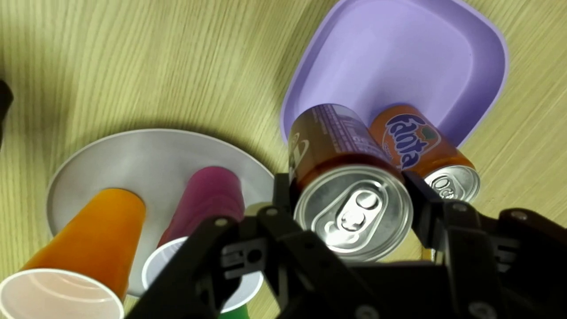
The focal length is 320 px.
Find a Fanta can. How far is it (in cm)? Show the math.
Location: (411, 137)
Endpoints: (380, 112), (468, 200)
Size in pixels = sqrt((468 - 380)**2 + (200 - 112)**2) = 124 px
True size ~ 11.1 cm
Distance from the camera = focal length * true size / size in pixels = 320 * 11.1 / 124 = 28.6 cm
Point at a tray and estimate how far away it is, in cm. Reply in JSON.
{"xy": [398, 52], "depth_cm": 29.4}
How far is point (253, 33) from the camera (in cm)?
27.5
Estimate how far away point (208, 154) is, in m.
0.33
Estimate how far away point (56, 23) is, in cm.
25.7
